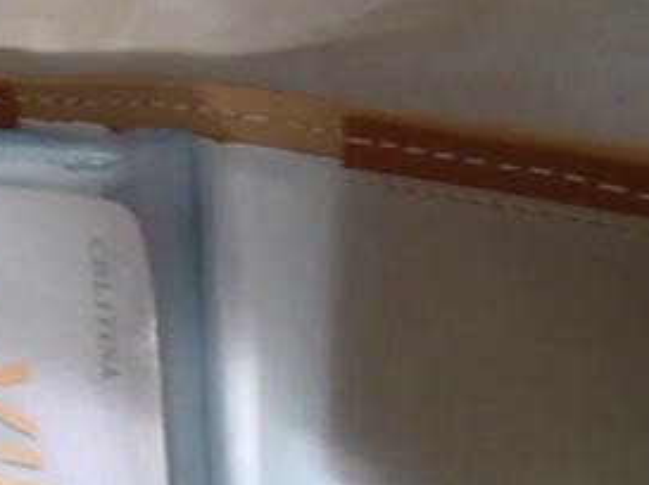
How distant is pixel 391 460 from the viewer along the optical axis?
0.117 meters

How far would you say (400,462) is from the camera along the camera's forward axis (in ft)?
0.383

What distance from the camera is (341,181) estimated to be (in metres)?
0.106

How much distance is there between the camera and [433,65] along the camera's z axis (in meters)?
0.102

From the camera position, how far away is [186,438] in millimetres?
114

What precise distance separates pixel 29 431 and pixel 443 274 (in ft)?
0.177

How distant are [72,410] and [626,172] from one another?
0.219 feet

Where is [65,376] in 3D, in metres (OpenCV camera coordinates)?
(-0.031, 0.016, 0.108)

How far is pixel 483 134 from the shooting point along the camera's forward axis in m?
0.101

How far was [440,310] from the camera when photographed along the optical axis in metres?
0.108

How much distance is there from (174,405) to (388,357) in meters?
0.026

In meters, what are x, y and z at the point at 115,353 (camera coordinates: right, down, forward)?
(-0.024, 0.013, 0.105)

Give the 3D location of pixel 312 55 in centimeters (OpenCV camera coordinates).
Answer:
(-0.2, -2.0, 10.4)

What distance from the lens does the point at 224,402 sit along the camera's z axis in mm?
118

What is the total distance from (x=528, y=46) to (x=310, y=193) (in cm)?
2.8

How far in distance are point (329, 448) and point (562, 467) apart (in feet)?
0.090

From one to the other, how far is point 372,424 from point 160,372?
0.027 meters

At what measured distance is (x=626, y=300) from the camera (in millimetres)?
103
